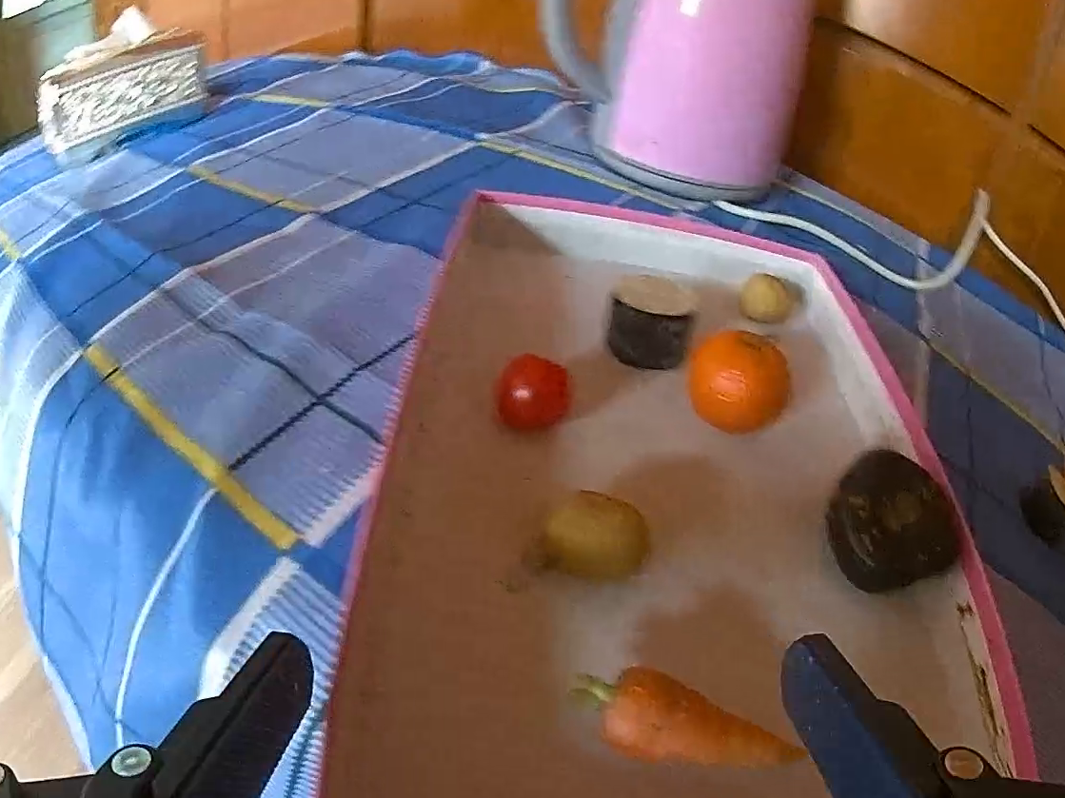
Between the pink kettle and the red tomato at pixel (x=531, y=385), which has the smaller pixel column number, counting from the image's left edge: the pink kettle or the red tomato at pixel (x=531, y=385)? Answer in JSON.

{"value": "the red tomato"}

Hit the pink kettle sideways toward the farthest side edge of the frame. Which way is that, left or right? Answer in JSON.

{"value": "left"}

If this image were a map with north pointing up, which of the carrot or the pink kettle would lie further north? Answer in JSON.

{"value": "the pink kettle"}

